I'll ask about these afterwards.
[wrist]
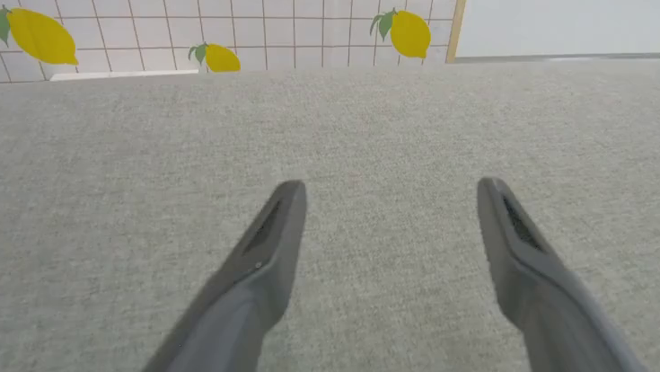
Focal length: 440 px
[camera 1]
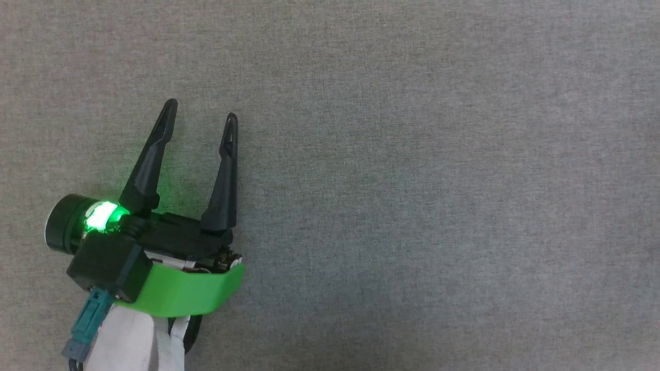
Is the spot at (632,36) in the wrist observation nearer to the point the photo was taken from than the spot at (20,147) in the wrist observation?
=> Nope
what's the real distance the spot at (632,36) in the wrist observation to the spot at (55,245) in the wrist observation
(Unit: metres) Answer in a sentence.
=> The distance from the spot at (632,36) in the wrist observation to the spot at (55,245) in the wrist observation is 1.378 m.
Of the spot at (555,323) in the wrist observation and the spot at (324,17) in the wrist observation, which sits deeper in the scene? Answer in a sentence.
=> For the spot at (555,323) in the wrist observation versus the spot at (324,17) in the wrist observation, the deeper object is the spot at (324,17) in the wrist observation.
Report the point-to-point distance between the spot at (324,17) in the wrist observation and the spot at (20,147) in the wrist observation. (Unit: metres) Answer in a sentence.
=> The vector from the spot at (324,17) in the wrist observation to the spot at (20,147) in the wrist observation has a length of 0.633 m.
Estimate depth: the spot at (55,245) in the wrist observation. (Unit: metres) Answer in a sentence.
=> The spot at (55,245) in the wrist observation is at a depth of 0.150 m.
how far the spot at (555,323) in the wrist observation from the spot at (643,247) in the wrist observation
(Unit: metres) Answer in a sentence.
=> The actual distance between the spot at (555,323) in the wrist observation and the spot at (643,247) in the wrist observation is close to 0.112 m.
